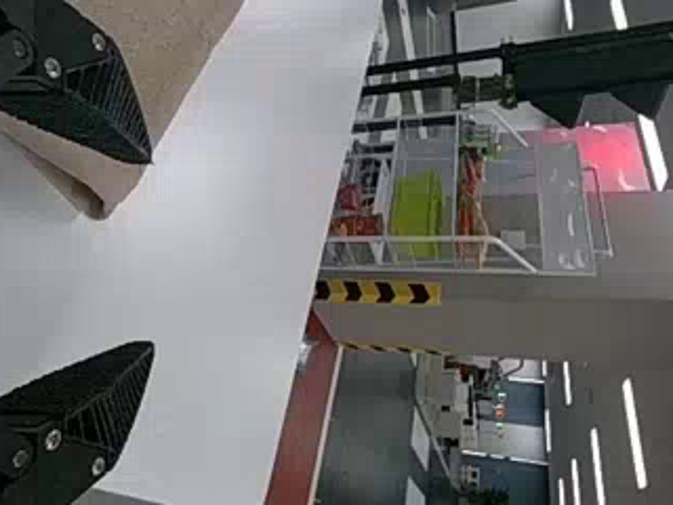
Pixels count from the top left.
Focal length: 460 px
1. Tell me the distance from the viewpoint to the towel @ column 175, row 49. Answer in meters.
about 0.389 m
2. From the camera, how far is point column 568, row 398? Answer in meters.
about 9.742 m
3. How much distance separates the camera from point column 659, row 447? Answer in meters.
about 4.840 m
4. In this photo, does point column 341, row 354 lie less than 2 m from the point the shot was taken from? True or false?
false
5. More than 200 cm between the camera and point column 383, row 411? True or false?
true
